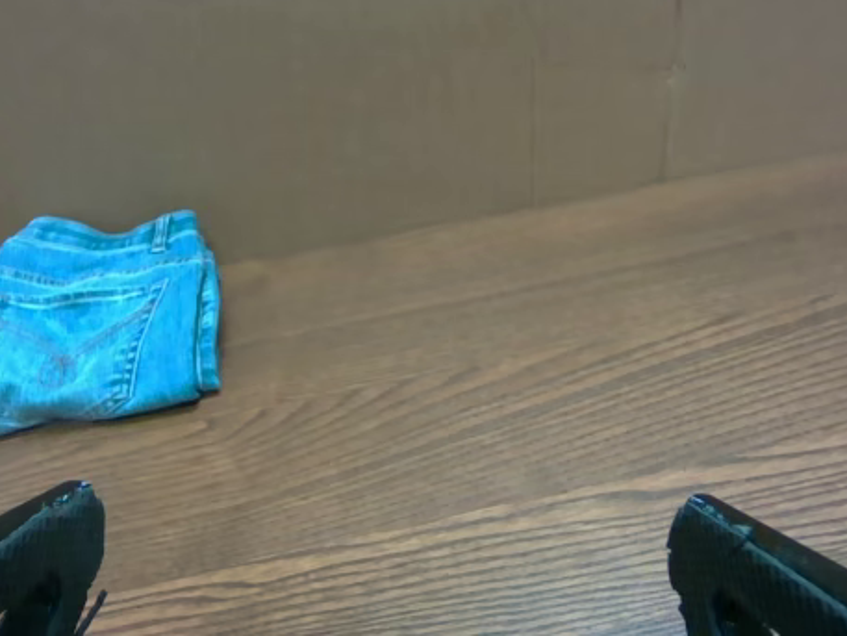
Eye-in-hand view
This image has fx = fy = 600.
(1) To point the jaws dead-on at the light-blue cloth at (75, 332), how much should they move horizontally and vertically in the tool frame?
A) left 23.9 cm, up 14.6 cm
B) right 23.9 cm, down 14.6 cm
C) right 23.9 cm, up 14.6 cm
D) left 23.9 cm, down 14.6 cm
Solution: D
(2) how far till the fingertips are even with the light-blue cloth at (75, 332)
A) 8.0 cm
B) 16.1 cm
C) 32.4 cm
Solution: C
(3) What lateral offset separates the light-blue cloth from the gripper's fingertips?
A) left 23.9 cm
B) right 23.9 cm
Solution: A
